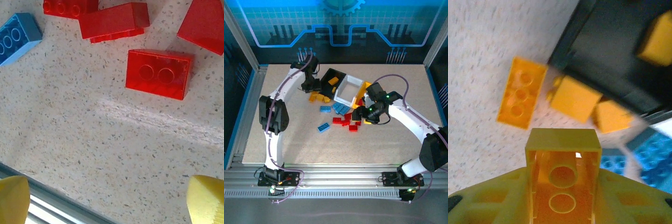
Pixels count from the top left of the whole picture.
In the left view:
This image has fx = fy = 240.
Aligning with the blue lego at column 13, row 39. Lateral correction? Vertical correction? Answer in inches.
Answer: 3.9 left, 0.6 up
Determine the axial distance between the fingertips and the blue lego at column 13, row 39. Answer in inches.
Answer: 7.3
